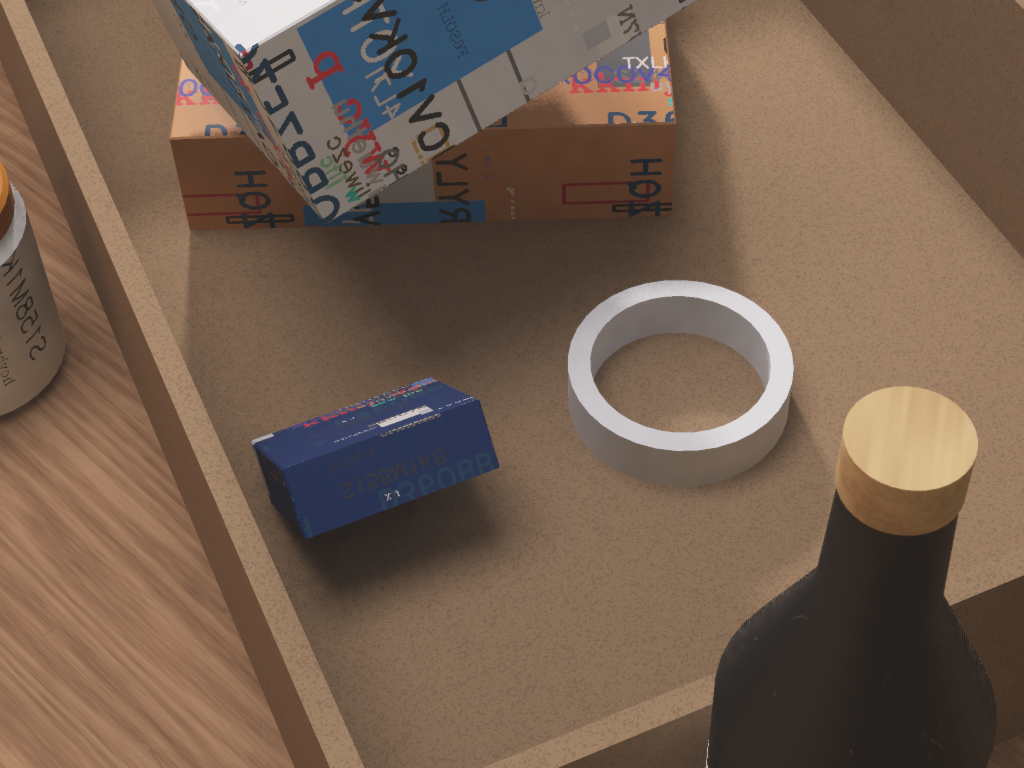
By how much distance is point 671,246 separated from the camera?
88.5cm

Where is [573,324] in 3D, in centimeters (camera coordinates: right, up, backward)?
(2.7, 2.7, -85.6)

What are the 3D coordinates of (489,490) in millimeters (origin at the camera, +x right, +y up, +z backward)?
(-9, -44, -798)

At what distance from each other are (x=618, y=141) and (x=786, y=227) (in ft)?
0.304

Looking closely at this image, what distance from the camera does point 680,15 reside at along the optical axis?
991mm

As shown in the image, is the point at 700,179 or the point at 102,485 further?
the point at 700,179

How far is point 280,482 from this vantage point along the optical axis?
2.427 feet

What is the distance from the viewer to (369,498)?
2.407 feet

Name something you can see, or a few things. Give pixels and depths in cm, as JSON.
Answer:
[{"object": "box", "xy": [374, 455], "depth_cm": 73.2}]

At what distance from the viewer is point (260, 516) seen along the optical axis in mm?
792

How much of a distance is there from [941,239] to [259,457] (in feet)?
1.090

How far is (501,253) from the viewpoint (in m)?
0.885

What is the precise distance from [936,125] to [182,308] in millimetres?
363

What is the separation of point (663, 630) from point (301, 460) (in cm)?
15.6

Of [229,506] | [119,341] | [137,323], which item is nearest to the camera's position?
[229,506]

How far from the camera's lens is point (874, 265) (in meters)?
0.874

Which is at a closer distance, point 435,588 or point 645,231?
point 435,588

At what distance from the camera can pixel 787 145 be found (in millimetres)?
926
